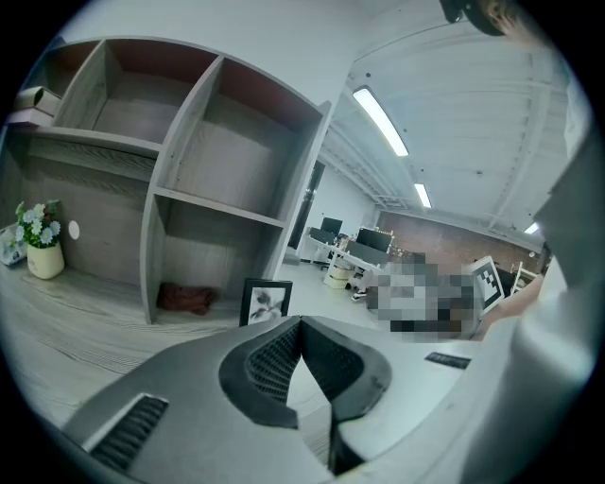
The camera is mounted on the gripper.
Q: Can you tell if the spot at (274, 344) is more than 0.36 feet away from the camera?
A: no
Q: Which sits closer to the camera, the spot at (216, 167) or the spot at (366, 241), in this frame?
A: The spot at (216, 167), it seems.
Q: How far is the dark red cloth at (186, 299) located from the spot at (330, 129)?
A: Looks like 10.3 feet.
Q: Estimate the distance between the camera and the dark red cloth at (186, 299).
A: I'd estimate 0.9 feet.
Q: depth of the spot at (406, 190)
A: Maybe 11.4 feet.
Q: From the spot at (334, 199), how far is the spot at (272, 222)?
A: About 13.1 feet.
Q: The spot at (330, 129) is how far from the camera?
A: 7.4 feet.
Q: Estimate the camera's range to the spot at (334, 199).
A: Approximately 13.1 feet.
